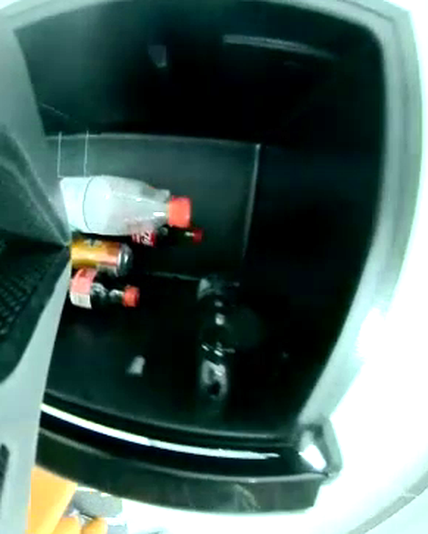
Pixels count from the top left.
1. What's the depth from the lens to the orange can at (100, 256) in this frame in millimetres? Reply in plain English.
Roughly 308 millimeters.
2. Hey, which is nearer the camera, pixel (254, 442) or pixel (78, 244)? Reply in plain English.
Looks like pixel (254, 442).
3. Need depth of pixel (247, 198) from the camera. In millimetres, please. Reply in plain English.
Around 390 millimeters.
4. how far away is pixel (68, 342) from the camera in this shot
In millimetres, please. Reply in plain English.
Maybe 239 millimeters.
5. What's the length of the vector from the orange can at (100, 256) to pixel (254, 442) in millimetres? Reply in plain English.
I get 306 millimeters.
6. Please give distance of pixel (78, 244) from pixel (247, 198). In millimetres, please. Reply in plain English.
About 302 millimeters.
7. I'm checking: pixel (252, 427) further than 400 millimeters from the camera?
no
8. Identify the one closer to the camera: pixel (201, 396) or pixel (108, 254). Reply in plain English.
That would be pixel (201, 396).
